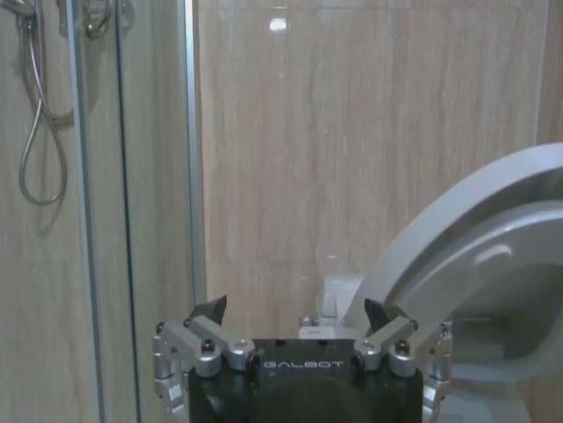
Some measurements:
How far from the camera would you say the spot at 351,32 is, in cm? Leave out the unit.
89.9
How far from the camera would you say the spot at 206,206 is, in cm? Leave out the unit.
96.6
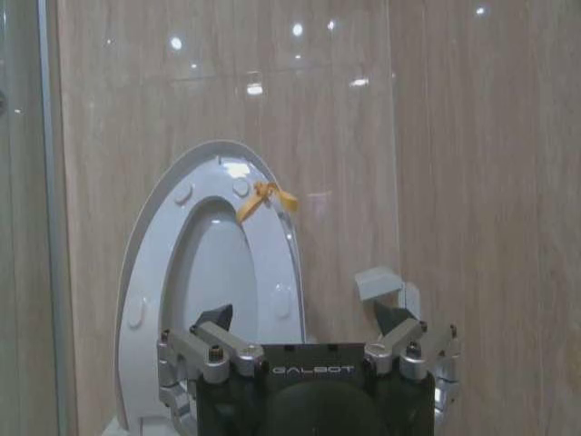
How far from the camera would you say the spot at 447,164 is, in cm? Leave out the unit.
59.0
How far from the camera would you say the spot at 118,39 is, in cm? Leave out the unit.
94.9
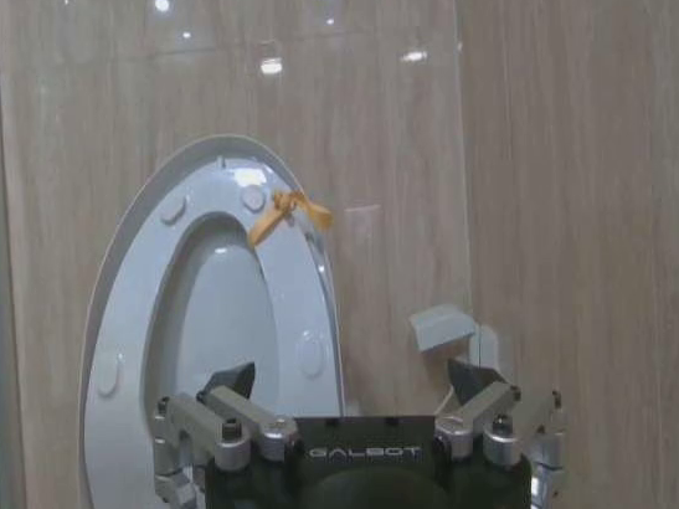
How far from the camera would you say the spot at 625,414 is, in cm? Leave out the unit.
42.2
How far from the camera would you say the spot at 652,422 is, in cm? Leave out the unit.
38.5
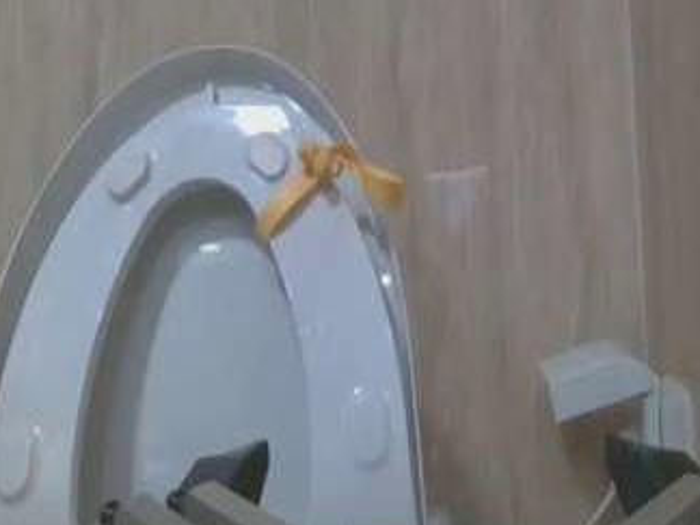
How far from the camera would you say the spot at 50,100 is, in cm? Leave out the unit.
97.4
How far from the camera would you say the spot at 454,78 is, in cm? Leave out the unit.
92.4
